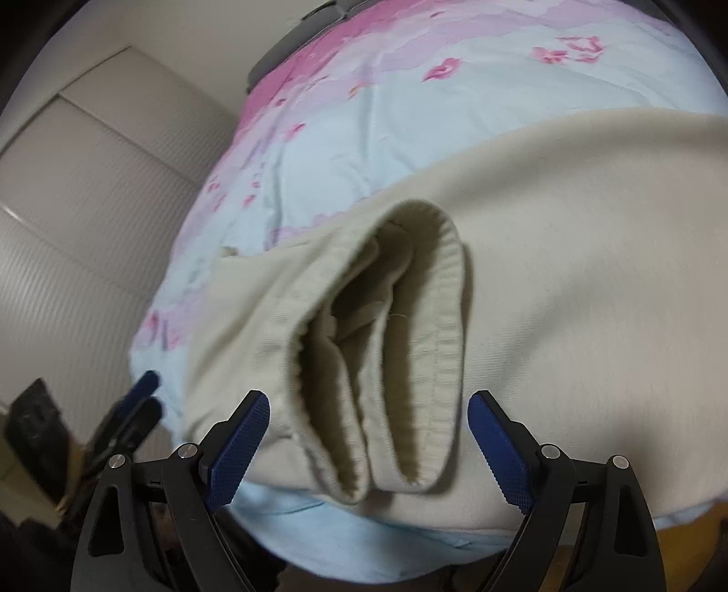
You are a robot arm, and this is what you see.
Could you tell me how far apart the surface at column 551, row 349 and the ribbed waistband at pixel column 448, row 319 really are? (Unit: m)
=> 0.055m
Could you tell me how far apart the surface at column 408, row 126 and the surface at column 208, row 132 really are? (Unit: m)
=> 2.331m
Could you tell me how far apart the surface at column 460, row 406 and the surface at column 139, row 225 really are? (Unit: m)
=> 1.882m
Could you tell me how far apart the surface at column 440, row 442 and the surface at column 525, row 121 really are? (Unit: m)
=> 0.224m
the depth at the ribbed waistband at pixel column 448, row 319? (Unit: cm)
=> 13.9cm
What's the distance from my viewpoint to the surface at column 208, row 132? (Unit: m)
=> 1.663m
